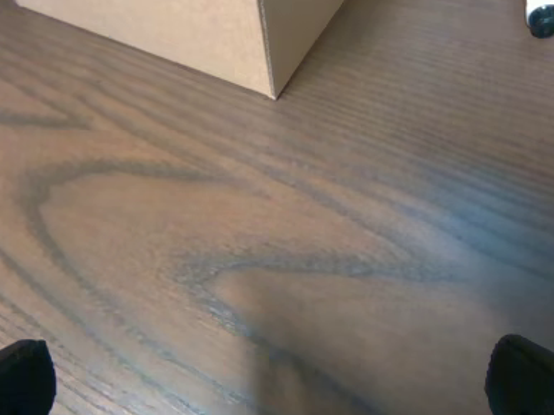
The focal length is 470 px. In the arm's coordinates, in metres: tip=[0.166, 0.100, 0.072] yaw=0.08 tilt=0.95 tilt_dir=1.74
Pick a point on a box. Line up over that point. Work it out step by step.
Box: pixel (226, 9)
Going straight down, the gripper lands at: (293, 413)
Offset right in the image ≈ -0.021 m
Offset up in the image ≈ 0.153 m
Image right, in the arm's axes = (cos(yaw), sin(yaw)) = (cos(0.08), sin(0.08)) = (0.997, 0.080)
Image up, in the arm's axes = (-sin(yaw), cos(yaw)) = (-0.080, 0.997)
Move = offset right × image right + offset up × image up = -0.021 × (0.997, 0.080) + 0.153 × (-0.080, 0.997) = (-0.033, 0.151) m
Target = tip + move = (0.166, 0.100) + (-0.033, 0.151) = (0.133, 0.251) m
Distance to move = √((-0.033)² + 0.151²) = 0.155 m
Lined up before moving (within 0.02 m)? 0.155 ≥ 0.02, so no
